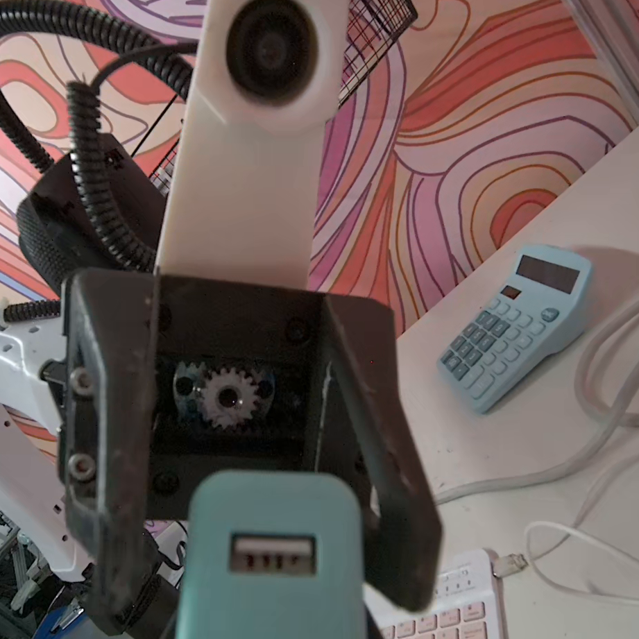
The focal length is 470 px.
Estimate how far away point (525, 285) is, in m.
0.443
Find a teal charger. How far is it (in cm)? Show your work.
Location: (273, 622)
Endpoints: (176, 623), (365, 623)
Size in the image = 365 - 176 = 189 px
Real size: about 2.8 cm
Depth = focal length * real size / size in the image = 470 * 2.8 / 189 = 7.0 cm
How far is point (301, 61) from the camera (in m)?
0.128
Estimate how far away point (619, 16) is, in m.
0.541
